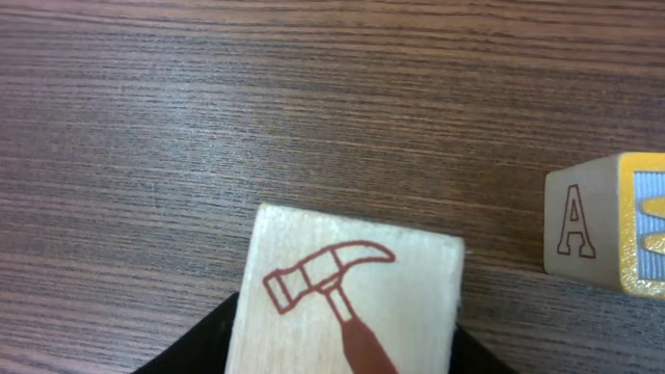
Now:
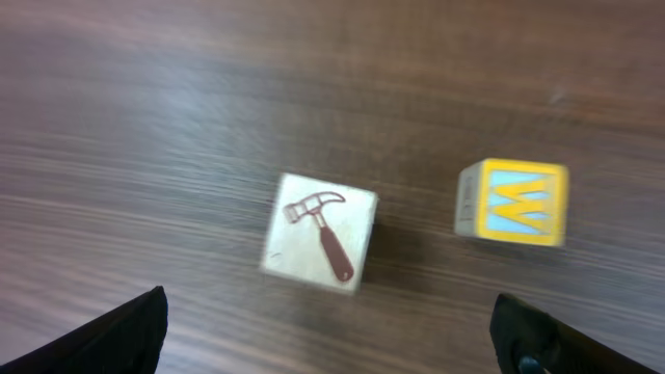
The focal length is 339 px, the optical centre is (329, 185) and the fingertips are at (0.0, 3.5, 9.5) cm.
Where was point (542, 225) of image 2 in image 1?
out of view
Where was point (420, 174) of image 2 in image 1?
[481, 181]
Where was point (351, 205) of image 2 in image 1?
[410, 268]
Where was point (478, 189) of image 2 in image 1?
[614, 207]
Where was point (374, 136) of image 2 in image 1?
[407, 128]
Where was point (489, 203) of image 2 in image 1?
[636, 230]
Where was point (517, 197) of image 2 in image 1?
out of view
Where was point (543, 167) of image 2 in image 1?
out of view
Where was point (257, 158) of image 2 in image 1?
[233, 171]
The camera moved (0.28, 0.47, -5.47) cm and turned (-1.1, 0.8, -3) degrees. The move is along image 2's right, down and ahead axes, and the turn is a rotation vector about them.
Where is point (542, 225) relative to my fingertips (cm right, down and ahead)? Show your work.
Same point in image 1: out of view, so can't triangulate
Estimated depth ≈ 12.3 cm
Right of the camera ≈ 7.9 cm
Down from the camera ≈ 1.5 cm
Offset = (right, down, depth) − fingertips = (7.9, 1.5, 12.3) − (0.0, 3.5, 9.5) = (7.9, -2.0, 2.8) cm
Would the fingertips close on that exact spot? no
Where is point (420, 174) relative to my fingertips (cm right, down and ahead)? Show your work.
Same point in image 1: (481, 181)
Lens distortion: small
Without the rotation = (481, 181) rotated by (1.1, -0.8, 3) degrees = (476, 182)
Shift in x = 476 − 420 = 56 px
Pixels from centre = 476 − 329 = 147 px
Depth = (focal length × move right − pixels from centre × move ahead) / shift = (339 × 0.28 − 147 × (-5.47)) / 56 = (94.92 − (-804.09)) / 56 = 899.01 / 56 = 16.1 cm
Right of the camera = (x − centre x) × depth / focal length = (420 − 329) × 16.1 / 339 = 4.3 cm
Down from the camera = (y − centre y) × depth / focal length = (174 − 185) × 16.1 / 339 = -0.5 cm
Offset = (right, down, depth) − fingertips = (4.3, -0.5, 16.1) − (0.0, 3.5, 9.5) = (4.3, -4.0, 6.6) cm
Would the fingertips close on that exact spot? no
